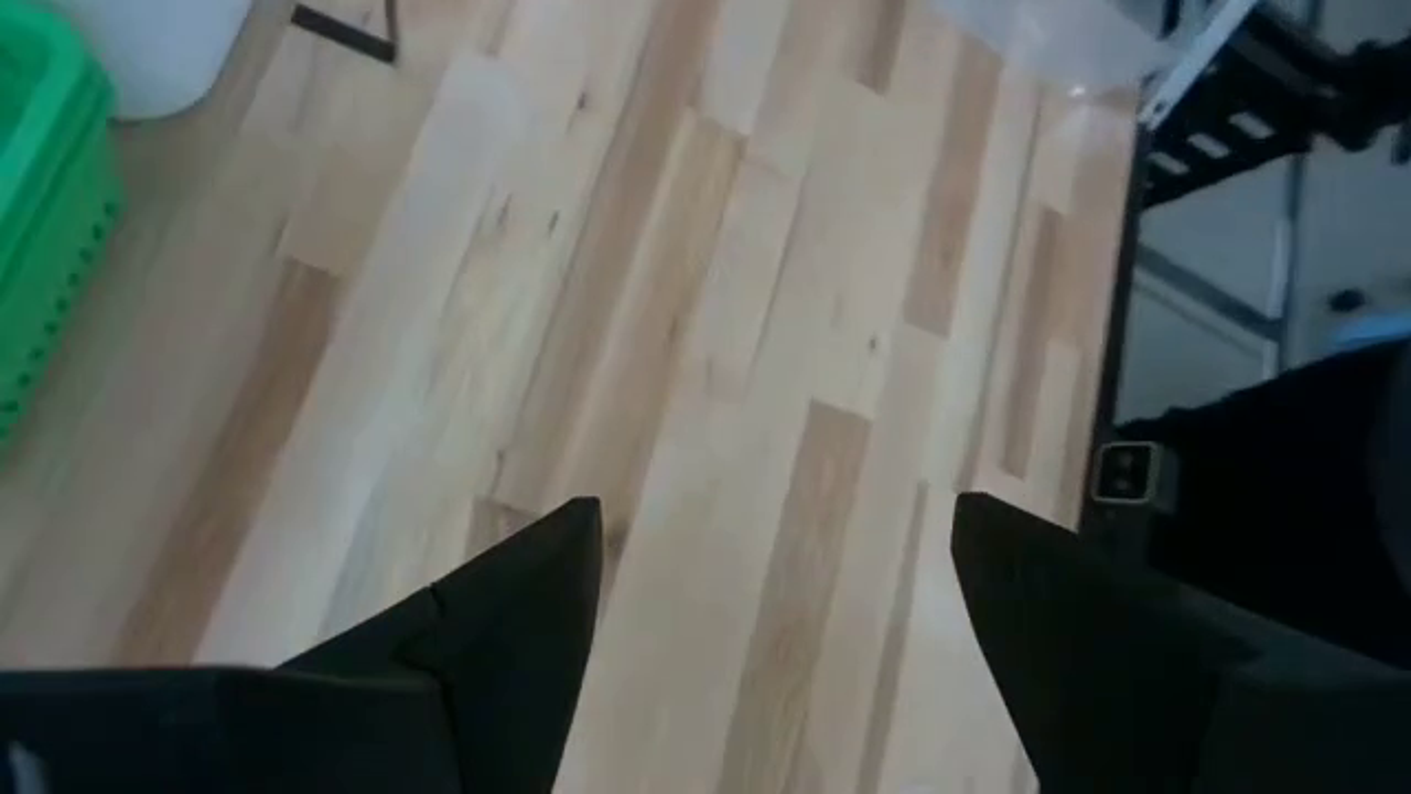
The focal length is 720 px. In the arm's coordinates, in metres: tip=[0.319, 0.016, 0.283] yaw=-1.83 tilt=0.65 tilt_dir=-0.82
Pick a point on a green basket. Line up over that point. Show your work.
Green basket: at (45, 210)
Where the gripper would land: (524, 537)
Error right in the image ≈ -0.179 m
Error up in the image ≈ 0.108 m
Image right, in the arm's axes = (cos(yaw), sin(yaw)) = (cos(-1.83), sin(-1.83)) = (-0.256, -0.967)
Image up, in the arm's axes = (-sin(yaw), cos(yaw)) = (0.967, -0.256)
Move = error right * image right + error up * image up = -0.179 * (-0.256, -0.967) + 0.108 * (0.967, -0.256) = (0.150, 0.145) m
Goal = tip + move = (0.319, 0.016) + (0.150, 0.145) = (0.469, 0.161) m
Distance to move = sqrt(0.150^2 + 0.145^2) = 0.209 m
Lined up to begin with (within 0.02 m)? 0.209 >= 0.02, so no
